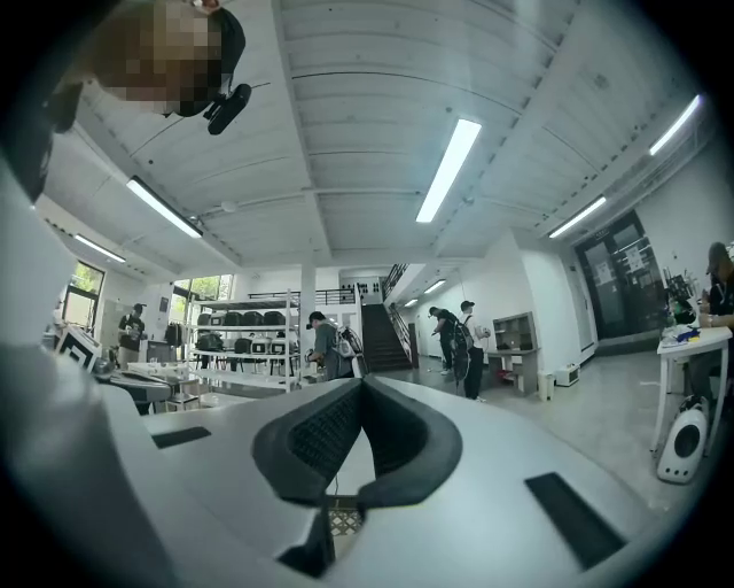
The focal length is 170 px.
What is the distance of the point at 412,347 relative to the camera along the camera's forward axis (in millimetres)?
4504

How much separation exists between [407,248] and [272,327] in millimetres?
2777

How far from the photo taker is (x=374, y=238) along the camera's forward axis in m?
2.943

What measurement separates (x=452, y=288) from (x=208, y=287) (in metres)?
9.909

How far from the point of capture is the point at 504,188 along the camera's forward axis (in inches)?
68.97

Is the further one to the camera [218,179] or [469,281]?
[469,281]

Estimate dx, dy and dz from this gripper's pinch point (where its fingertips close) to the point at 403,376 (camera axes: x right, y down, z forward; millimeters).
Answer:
(896, 1880, 3556)

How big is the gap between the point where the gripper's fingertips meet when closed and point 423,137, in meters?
1.962

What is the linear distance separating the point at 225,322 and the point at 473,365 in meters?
4.010

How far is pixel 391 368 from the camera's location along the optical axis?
457.3cm

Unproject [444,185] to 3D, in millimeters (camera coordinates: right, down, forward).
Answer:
(735, -967, 1360)

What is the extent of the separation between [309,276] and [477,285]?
3.649 meters

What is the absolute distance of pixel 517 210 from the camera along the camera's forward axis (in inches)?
82.89

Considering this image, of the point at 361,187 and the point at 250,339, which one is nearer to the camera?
the point at 361,187

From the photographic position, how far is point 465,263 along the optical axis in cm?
383.4

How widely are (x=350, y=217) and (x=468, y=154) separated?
1.692 m

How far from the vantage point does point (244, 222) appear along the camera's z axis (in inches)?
85.31

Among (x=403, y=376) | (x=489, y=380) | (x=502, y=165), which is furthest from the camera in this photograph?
(x=403, y=376)

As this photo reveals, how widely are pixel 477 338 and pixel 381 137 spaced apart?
2.938m

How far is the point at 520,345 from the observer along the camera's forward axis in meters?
2.312

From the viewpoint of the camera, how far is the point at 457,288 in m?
4.323

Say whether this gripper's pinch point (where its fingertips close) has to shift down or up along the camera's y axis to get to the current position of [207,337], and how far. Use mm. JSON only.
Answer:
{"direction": "down", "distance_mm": 715}

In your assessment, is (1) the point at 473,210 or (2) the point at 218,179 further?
(1) the point at 473,210

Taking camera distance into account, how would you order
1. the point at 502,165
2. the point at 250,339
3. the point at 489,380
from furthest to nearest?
the point at 489,380, the point at 250,339, the point at 502,165

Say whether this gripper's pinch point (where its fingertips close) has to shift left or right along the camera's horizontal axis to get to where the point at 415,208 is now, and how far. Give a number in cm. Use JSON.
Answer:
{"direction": "right", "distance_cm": 73.2}

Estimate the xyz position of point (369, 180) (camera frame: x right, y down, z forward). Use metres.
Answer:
(0.066, -1.256, 1.780)

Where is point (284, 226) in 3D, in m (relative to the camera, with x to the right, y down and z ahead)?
(-1.203, -0.980, 2.418)
